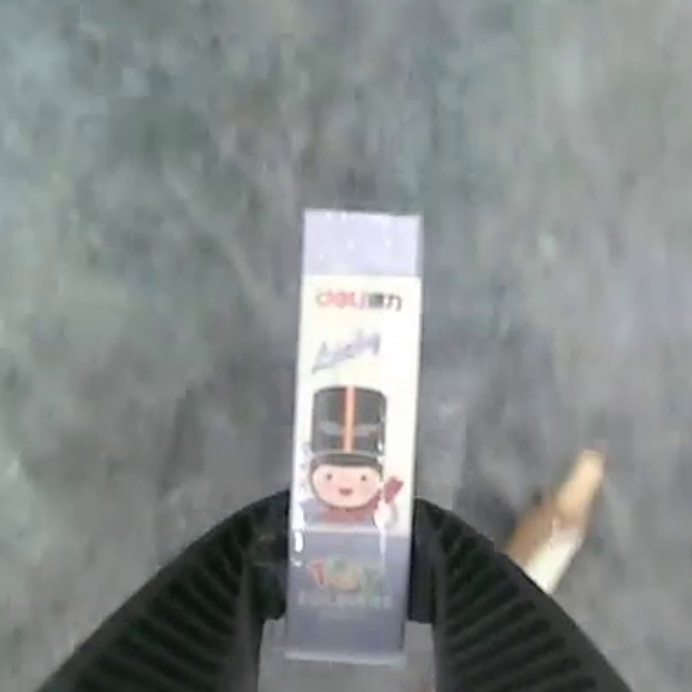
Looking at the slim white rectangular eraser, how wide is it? about 19 mm
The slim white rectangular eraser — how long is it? about 68 mm
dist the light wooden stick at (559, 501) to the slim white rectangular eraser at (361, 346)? about 68 mm
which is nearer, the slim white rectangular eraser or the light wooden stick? the slim white rectangular eraser
